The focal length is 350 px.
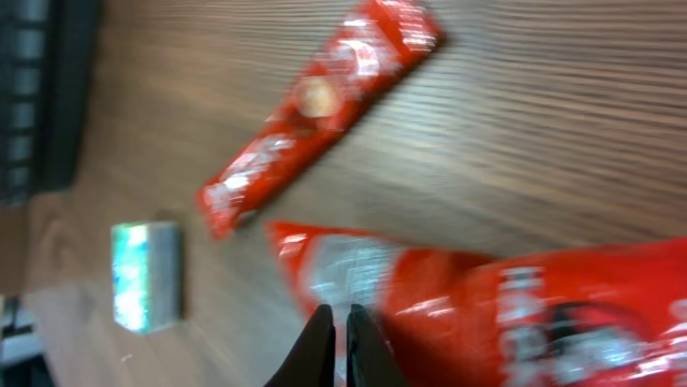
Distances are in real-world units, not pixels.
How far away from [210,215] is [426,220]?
0.409ft

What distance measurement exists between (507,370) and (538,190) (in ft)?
0.181

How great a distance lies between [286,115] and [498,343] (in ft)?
0.401

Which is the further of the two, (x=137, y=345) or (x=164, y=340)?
(x=137, y=345)

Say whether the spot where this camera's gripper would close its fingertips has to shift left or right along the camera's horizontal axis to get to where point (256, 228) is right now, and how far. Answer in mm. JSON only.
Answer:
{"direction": "left", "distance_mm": 47}

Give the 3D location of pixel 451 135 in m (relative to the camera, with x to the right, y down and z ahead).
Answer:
(0.040, -0.021, 0.126)

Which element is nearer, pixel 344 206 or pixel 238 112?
pixel 344 206

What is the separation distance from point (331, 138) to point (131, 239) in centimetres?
17.2

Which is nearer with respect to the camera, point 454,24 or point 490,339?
point 490,339

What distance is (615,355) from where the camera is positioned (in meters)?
0.072

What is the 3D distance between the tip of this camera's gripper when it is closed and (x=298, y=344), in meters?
0.027

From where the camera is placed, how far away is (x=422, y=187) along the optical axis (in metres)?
0.133

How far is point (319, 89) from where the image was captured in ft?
0.493

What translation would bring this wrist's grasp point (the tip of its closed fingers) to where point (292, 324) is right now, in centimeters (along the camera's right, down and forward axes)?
(-2.4, 3.2, 8.2)

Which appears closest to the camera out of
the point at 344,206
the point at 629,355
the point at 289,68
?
the point at 629,355

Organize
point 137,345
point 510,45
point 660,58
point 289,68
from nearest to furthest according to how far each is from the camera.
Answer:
point 660,58, point 510,45, point 289,68, point 137,345

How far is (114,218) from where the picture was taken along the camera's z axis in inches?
12.95

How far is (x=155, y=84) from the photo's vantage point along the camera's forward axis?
0.277 meters

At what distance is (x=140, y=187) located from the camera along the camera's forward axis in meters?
0.293

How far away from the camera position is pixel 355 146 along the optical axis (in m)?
0.153

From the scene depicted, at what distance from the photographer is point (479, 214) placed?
120 mm

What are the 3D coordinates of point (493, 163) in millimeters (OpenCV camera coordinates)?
(52, -10, 117)

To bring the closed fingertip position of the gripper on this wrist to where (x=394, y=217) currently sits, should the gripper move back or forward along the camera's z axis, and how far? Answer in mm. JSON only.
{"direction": "forward", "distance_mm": 46}

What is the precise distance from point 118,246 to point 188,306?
68 millimetres

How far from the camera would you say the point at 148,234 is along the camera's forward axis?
0.231 metres

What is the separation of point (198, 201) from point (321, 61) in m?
0.137

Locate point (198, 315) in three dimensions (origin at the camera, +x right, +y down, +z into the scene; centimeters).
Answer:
(-9.6, 8.3, 23.4)
